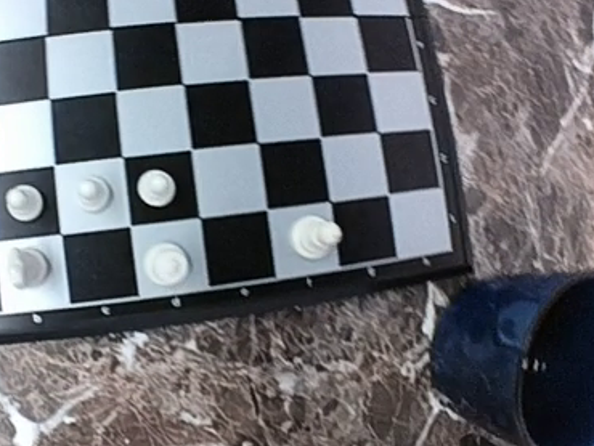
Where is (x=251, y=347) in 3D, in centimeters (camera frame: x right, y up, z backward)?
(-2.2, -6.1, -26.6)

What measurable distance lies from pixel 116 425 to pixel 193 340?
2.25 inches

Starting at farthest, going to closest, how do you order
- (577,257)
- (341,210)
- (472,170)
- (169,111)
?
(577,257) → (472,170) → (341,210) → (169,111)

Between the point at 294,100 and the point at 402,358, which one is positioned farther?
the point at 402,358

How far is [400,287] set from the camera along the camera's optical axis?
0.28 meters

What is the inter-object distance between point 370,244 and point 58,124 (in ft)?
0.52

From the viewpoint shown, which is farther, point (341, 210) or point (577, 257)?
point (577, 257)

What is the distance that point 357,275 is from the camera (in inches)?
10.50

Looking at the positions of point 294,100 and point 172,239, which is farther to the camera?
point 294,100

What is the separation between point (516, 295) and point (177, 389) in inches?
6.54

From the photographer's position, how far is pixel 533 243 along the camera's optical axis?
0.32 metres

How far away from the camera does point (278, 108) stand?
0.26 meters

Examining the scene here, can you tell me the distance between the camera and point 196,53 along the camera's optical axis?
0.25 m

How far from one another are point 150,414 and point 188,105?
15.0cm

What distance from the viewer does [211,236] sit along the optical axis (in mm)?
247

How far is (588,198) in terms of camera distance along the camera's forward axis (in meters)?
0.34

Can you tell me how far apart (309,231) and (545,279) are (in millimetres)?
114

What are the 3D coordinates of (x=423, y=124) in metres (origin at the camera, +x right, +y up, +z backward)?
(0.067, 0.051, -0.283)

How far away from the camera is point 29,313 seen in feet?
0.72

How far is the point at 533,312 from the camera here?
219 mm

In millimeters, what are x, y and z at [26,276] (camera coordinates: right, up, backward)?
(-108, -23, -201)

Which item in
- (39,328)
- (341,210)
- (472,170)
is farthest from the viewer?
(472,170)

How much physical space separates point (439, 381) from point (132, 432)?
0.519 feet
